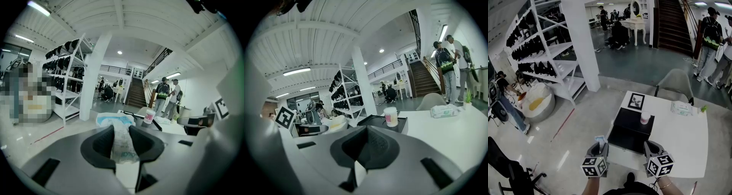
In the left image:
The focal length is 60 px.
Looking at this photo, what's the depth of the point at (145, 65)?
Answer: 7.2 m
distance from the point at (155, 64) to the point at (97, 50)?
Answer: 4.4 m
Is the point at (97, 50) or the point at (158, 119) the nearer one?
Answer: The point at (158, 119)
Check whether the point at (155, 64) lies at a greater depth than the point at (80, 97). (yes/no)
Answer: Yes
